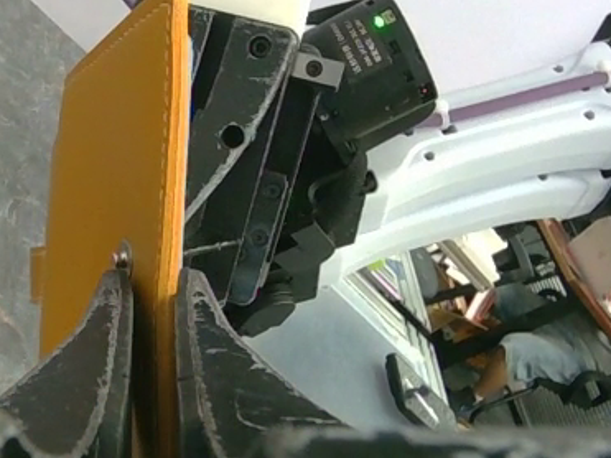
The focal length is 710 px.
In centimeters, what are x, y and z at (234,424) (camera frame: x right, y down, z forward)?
(-0.8, 2.0, 7.5)

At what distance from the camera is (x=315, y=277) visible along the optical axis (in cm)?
45.6

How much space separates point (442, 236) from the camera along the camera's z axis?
18.22 inches

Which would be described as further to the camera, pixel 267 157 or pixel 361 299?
pixel 361 299

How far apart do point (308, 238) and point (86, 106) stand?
0.775 ft

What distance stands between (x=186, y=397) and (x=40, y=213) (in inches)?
17.13

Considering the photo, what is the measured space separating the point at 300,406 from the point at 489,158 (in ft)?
1.177

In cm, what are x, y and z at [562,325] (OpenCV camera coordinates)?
(113.6, 43.3, 354.1)

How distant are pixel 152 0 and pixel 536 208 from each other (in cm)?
36.1

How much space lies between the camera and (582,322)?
3521 millimetres

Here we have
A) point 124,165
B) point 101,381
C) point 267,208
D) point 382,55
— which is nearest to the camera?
point 101,381

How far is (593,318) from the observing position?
3.493 meters

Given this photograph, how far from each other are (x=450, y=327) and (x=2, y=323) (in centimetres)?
322.9

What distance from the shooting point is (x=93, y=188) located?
0.482 feet

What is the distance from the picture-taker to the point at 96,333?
0.103 m

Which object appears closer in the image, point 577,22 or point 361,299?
point 577,22

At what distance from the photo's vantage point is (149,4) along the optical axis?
0.137 meters

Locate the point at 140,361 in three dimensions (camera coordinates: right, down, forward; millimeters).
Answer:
(-22, 18, 94)

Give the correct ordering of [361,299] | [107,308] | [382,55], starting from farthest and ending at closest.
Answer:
1. [361,299]
2. [382,55]
3. [107,308]

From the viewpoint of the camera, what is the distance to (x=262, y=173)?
0.848ft

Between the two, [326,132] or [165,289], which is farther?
[326,132]

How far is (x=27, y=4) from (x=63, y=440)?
629 mm

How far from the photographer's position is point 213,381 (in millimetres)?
87
